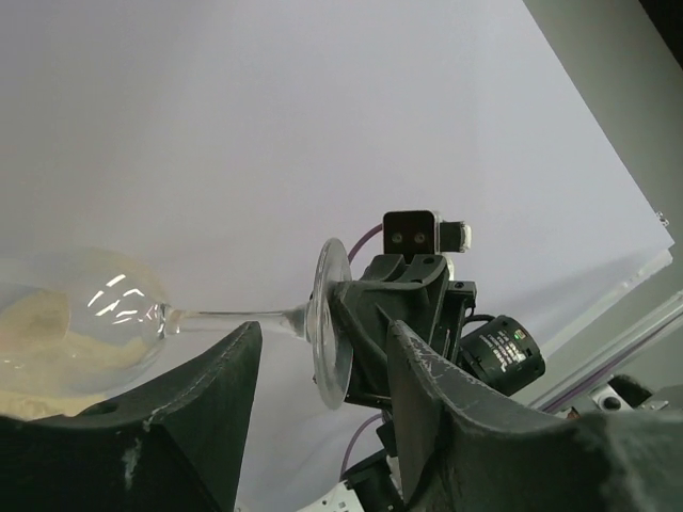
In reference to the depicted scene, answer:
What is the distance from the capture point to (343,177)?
661 millimetres

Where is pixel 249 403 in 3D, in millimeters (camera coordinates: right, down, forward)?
(-29, 43, 124)

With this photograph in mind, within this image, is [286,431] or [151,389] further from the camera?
[286,431]

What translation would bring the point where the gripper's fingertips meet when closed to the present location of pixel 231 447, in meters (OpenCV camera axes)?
(-0.021, 0.022, -0.046)

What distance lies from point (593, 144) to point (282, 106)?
1.645 feet

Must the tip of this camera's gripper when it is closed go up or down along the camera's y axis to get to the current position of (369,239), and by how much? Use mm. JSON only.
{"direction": "up", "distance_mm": 58}

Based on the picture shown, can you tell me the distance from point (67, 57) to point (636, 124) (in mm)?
2054

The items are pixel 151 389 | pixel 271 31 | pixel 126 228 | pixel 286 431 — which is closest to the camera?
pixel 151 389

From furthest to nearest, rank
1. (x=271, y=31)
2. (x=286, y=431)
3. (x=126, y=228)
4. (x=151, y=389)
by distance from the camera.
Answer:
(x=286, y=431), (x=126, y=228), (x=271, y=31), (x=151, y=389)

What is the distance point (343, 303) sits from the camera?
0.18 meters

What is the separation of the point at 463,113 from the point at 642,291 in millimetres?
459

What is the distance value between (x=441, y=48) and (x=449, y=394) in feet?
2.16

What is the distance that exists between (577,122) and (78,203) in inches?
31.91

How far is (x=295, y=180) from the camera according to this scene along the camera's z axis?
0.66 metres

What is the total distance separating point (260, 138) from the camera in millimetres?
648

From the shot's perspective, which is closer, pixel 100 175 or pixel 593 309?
pixel 100 175

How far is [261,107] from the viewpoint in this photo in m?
0.64

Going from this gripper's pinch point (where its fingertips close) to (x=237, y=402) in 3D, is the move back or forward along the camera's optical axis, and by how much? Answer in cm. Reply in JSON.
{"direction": "back", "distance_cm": 3.9}

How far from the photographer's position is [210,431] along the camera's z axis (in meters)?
0.09

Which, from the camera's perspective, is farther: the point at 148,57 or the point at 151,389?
the point at 148,57

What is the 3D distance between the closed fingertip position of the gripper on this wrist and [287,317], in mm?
34

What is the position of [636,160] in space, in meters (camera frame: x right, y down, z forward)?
(1.270, -0.435, 1.799)

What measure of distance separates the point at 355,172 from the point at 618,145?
165.9 cm

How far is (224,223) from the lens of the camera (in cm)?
66.9

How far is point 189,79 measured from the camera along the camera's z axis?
2.069ft

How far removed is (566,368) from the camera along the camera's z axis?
0.75m

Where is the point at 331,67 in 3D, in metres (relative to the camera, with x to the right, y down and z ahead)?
(-0.024, -0.293, 0.630)
